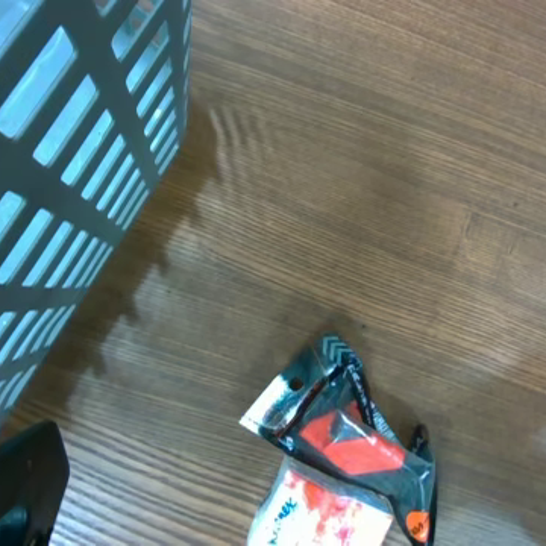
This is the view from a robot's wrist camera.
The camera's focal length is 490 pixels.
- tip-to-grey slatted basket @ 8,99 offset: 6 cm left, 6 cm up, 4 cm forward.
